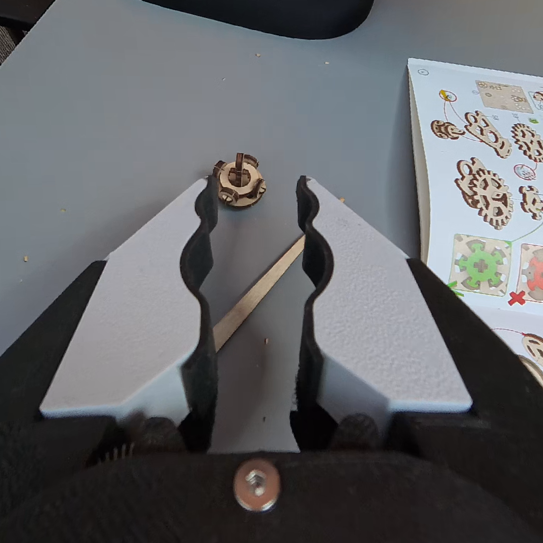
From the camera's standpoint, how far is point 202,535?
0.051 meters

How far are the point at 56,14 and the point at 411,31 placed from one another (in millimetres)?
226

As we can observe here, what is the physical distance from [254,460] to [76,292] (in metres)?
0.054

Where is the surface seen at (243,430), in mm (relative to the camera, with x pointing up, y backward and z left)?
(-57, -156, 11)

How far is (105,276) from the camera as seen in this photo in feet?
0.293

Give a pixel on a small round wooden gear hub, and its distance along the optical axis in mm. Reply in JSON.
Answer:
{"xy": [239, 183], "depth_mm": 174}

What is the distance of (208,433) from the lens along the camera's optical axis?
154 millimetres

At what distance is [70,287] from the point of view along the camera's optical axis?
0.087 m

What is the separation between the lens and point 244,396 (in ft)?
0.525

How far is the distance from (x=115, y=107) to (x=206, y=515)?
20.4 cm

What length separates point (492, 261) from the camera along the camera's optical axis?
0.568 ft

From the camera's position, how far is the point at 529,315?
178mm

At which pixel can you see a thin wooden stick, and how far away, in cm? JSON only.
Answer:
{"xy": [259, 291], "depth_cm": 17.0}

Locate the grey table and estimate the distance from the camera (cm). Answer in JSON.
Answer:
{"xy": [100, 130], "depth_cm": 19.4}

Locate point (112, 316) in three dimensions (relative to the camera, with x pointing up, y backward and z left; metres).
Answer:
(-0.008, -0.081, 0.033)

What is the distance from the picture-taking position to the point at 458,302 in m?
0.085

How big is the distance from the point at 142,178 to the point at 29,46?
0.388 feet
